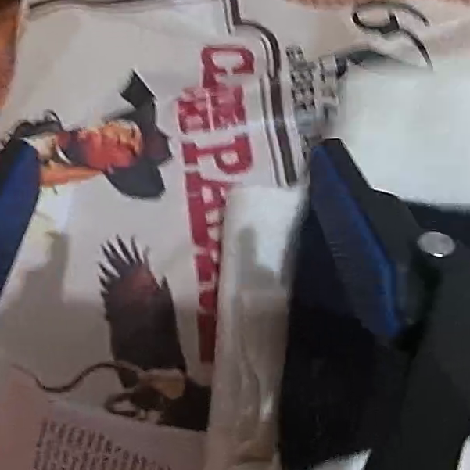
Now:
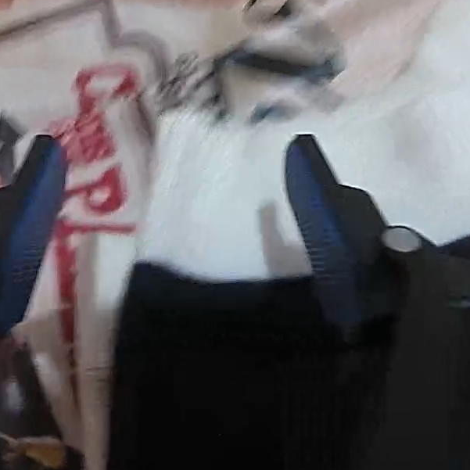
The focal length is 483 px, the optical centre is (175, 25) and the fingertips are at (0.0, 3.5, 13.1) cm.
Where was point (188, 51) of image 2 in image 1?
[298, 46]
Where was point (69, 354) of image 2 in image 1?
[203, 295]
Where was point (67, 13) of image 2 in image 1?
out of view
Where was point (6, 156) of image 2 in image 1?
[143, 115]
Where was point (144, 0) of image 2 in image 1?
out of view
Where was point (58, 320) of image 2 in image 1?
[194, 262]
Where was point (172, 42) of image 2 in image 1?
[285, 37]
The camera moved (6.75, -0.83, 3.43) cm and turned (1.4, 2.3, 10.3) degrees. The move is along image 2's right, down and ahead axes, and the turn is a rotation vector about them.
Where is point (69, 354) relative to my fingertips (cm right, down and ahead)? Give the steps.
Same point in image 1: (203, 295)
Lens distortion: too large to triangulate
Depth by eye: about 15.3 cm
Right of the camera: about -4.2 cm
Down from the camera: about 12.9 cm
Offset = (right, down, depth) - fingertips = (-4.2, 12.9, 15.3) - (0.0, 3.5, 13.1) = (-4.2, 9.4, 2.2) cm
Between the fingers? no
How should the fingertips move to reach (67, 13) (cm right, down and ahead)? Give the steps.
Same point in image 1: out of view, so can't triangulate
Depth by eye: about 30.9 cm
Right of the camera = (x - centre x) * depth / focal length = (67 - 175) * 30.9 / 483 = -6.9 cm
Down from the camera = (y - centre y) * depth / focal length = (13 - 25) * 30.9 / 483 = -0.8 cm
Offset = (right, down, depth) - fingertips = (-6.9, -0.8, 30.9) - (0.0, 3.5, 13.1) = (-6.9, -4.3, 17.8) cm
Between the fingers? no
